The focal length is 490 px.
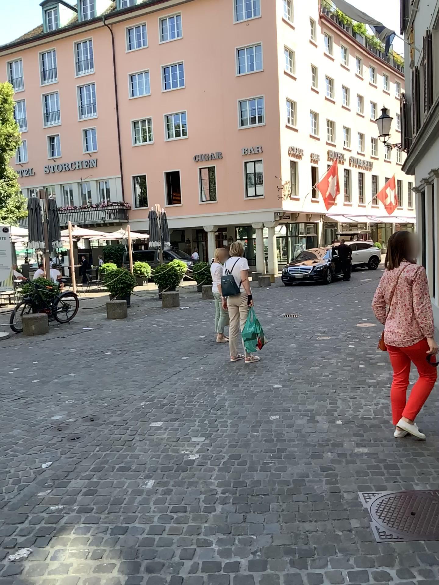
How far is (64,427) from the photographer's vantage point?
14.7 feet

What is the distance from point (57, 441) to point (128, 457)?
0.79 meters

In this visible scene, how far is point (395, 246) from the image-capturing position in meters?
3.61

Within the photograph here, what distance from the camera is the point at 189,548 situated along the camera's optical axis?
2.58m

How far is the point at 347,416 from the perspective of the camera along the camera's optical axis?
4.34 metres

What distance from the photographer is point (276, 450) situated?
12.2 ft

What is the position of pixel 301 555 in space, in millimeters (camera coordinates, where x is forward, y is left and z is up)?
(2449, -408, -1328)

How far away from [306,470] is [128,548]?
132 cm

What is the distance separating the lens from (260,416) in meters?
4.50

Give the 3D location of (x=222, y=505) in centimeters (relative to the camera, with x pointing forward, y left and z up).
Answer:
(297, -1, -131)

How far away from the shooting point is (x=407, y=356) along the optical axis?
12.2 feet

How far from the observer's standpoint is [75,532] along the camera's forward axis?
278 centimetres

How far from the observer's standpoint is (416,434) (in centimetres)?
372

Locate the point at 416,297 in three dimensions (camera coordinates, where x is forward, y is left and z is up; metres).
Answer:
(3.56, -1.43, -0.05)

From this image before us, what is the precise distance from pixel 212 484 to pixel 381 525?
1.10 meters
